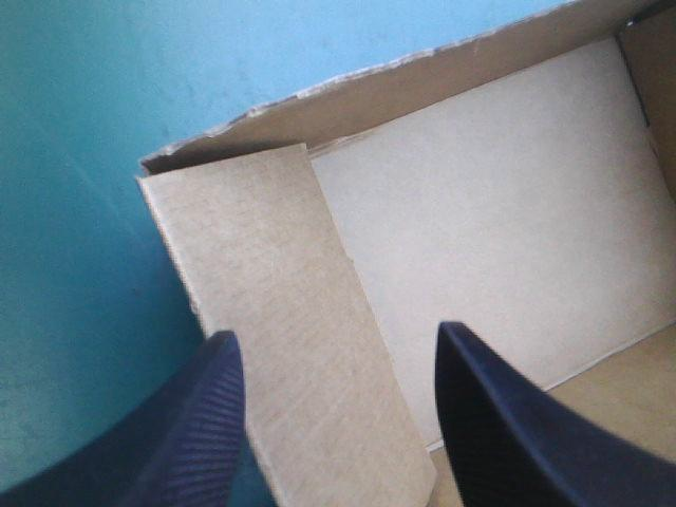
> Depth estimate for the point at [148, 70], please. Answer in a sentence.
It's roughly 268 millimetres from the lens.
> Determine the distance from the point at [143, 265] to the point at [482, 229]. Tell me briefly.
About 183 millimetres.
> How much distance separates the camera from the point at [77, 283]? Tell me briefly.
261 millimetres or so.
